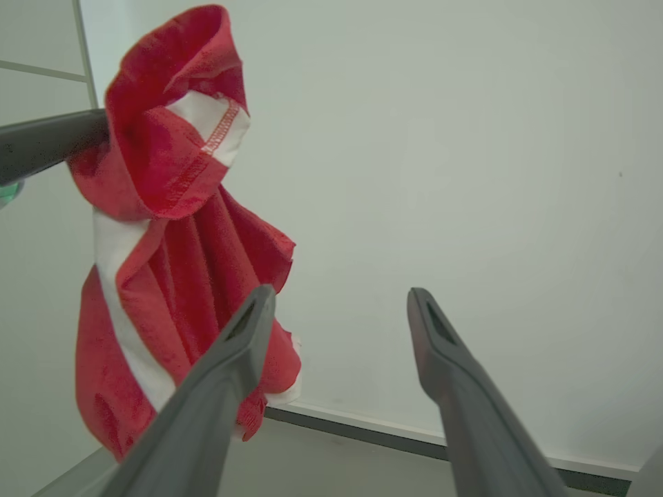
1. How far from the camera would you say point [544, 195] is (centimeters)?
54.5 centimeters
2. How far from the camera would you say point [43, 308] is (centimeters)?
67.7 centimeters
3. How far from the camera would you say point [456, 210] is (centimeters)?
61.2 centimeters
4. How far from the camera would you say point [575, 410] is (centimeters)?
58.1 centimeters
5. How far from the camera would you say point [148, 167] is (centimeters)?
16.7 centimeters
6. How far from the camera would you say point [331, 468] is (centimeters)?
74.6 centimeters
